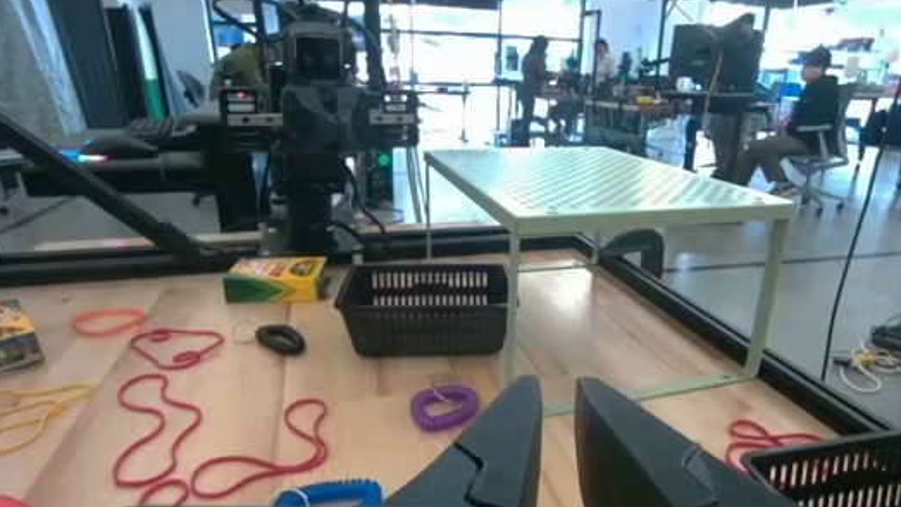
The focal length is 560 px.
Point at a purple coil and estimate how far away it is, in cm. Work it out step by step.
Pixel: (457, 394)
Edges: (411, 414), (477, 400)
Apparent span = √((477 - 411)² + (414 - 400)²) = 67 px
Real span ≈ 5.0 cm
Distance = focal length · real span / apparent span = 560 · 5.0 / 67 = 41.8 cm
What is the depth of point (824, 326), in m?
2.649
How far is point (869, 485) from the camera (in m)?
0.316
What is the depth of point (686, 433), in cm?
40.3
